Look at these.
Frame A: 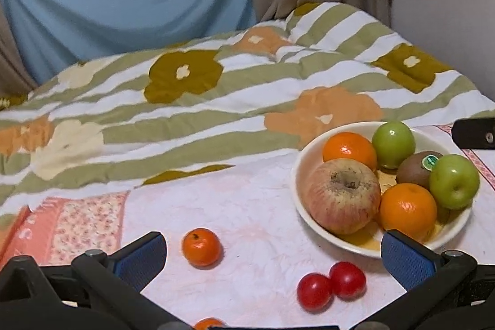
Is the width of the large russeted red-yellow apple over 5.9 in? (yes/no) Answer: no
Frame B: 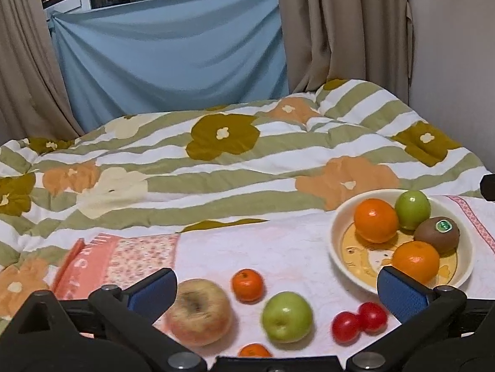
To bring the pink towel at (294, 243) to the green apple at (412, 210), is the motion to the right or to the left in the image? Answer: right
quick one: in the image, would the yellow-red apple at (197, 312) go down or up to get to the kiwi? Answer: up
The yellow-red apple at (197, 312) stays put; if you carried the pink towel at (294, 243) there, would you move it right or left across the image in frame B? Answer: left
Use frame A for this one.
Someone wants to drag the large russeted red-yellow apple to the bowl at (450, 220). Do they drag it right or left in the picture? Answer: right
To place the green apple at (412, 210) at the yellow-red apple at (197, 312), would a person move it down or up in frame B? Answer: down
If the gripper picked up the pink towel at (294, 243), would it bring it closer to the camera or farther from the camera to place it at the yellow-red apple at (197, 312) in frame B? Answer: closer
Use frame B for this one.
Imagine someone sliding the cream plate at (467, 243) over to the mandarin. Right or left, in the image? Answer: left
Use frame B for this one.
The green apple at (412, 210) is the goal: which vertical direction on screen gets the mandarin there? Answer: up
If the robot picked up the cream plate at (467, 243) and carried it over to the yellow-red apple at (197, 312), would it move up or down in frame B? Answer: down
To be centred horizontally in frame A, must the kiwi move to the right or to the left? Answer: left
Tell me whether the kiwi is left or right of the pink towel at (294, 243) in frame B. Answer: right
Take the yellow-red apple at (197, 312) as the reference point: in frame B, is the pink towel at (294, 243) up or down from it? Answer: up
